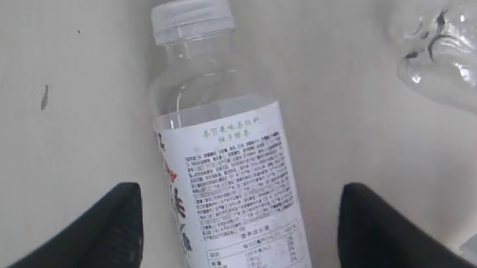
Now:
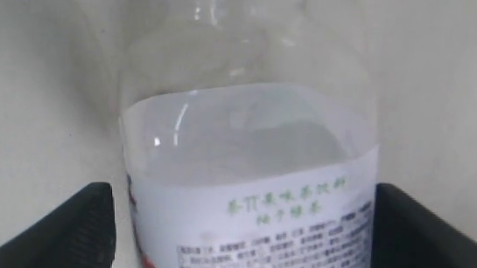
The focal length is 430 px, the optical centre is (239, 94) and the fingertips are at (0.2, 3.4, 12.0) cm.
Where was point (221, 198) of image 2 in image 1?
[200, 130]
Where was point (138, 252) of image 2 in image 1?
[168, 173]
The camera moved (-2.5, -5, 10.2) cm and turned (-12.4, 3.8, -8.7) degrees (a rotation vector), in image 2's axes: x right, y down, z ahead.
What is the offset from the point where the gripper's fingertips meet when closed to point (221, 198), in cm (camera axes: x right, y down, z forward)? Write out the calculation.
In image 1: (200, 130)
Lens distortion: small
Without the rotation = (200, 130) rotated by (12.4, -3.8, 8.7) degrees = (173, 28)
Parallax in y = 28 − 198 = -170 px
Pixels from centre = 28 − 94 = -66 px
Depth = (focal length × move down − pixels from centre × move ahead) / parallax = (430 × (-5) − (-66) × 10.2) / (-170) = (-2150 − (-673.2)) / (-170) = -1476.8 / (-170) = 8.7 cm
Right of the camera = (x − centre x) × depth / focal length = (221 − 239) × 8.7 / 430 = -0.4 cm
Down from the camera = (y − centre y) × depth / focal length = (198 − 94) × 8.7 / 430 = 2.1 cm
From the fingertips = (right, down, depth) − fingertips = (-0.4, 2.1, 8.7) − (0.2, 3.4, 12.0) = (-0.6, -1.3, -3.3) cm
Would closing now pinch that exact spot? no
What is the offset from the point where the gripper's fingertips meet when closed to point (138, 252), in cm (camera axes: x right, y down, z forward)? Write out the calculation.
In image 1: (168, 173)
Lens distortion: small
Without the rotation = (168, 173) rotated by (12.4, -3.8, 8.7) degrees = (135, 66)
Parallax in y = 66 − 252 = -186 px
Pixels from centre = 66 − 94 = -28 px
Depth = (focal length × move down − pixels from centre × move ahead) / parallax = (430 × (-5) − (-28) × 10.2) / (-186) = (-2150 − (-285.6)) / (-186) = -1864.4 / (-186) = 10.0 cm
Right of the camera = (x − centre x) × depth / focal length = (138 − 239) × 10.0 / 430 = -2.3 cm
Down from the camera = (y − centre y) × depth / focal length = (252 − 94) × 10.0 / 430 = 3.7 cm
From the fingertips = (right, down, depth) − fingertips = (-2.3, 3.7, 10.0) − (0.2, 3.4, 12.0) = (-2.5, 0.3, -2.0) cm
Would closing now pinch that exact spot? maybe
